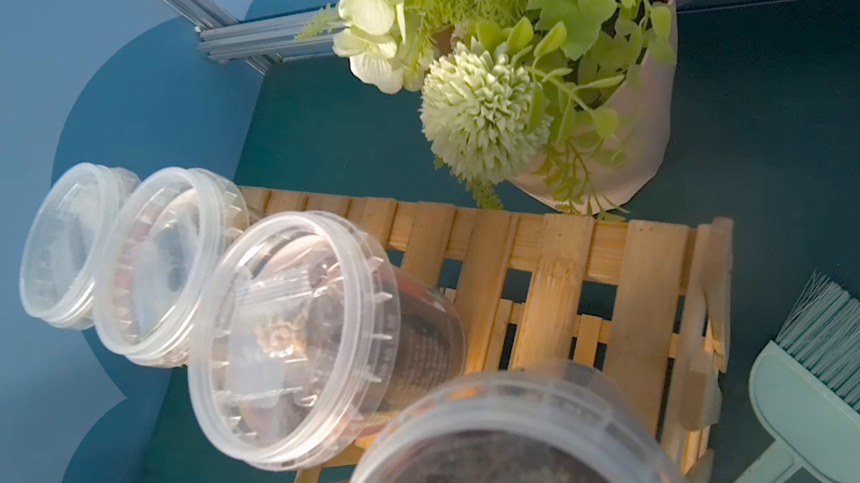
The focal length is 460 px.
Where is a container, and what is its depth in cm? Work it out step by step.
Position in the image: (325, 340)
Edges: (195, 411), (399, 270)
Apparent size = sqrt((399 - 195)^2 + (411 - 270)^2) = 248 px
Actual size ≈ 7.1 cm
Distance from the camera = focal length * actual size / apparent size = 460 * 7.1 / 248 = 13.2 cm
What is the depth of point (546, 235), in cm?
17.4
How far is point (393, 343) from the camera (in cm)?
12.5
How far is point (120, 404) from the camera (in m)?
0.684
